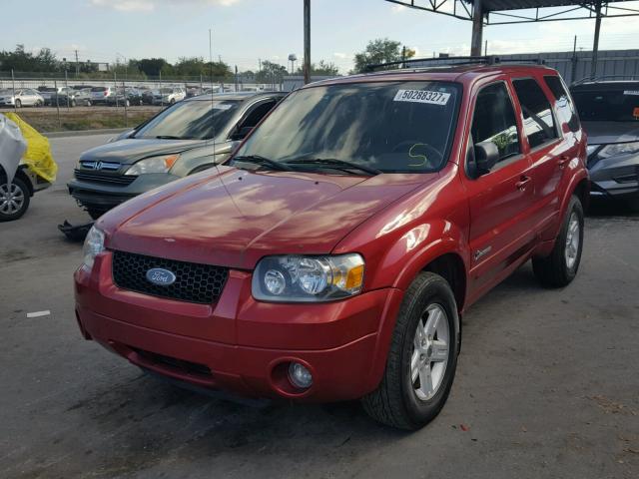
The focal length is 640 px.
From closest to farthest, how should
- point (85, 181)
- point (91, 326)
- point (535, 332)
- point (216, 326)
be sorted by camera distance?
point (216, 326), point (91, 326), point (535, 332), point (85, 181)

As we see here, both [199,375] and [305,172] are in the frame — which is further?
[305,172]

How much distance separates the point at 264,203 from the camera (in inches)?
128

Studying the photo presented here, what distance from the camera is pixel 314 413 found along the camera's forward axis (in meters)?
3.42

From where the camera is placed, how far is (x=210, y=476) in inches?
113

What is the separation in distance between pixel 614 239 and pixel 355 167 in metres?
4.81

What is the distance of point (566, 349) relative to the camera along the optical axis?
420 cm

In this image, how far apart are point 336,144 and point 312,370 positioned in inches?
67.7

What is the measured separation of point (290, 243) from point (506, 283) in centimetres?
343

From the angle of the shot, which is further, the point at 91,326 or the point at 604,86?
the point at 604,86

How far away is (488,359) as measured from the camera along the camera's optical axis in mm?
4066

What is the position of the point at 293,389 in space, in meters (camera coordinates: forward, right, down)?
(2.76, -0.11, 0.65)

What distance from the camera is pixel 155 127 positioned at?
28.2 ft

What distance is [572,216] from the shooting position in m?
5.36

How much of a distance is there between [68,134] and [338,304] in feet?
80.1

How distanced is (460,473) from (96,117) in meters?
30.4

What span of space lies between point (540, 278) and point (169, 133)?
16.8 ft

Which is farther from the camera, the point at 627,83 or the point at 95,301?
the point at 627,83

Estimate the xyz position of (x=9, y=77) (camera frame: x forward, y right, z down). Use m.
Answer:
(37.31, -18.18, -9.51)

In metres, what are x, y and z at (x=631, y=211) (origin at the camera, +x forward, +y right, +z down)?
(8.87, 4.35, -0.40)

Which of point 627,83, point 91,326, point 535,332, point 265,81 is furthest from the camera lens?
point 265,81

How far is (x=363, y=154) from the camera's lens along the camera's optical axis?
12.5 feet

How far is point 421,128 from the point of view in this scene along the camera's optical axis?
3.81 meters
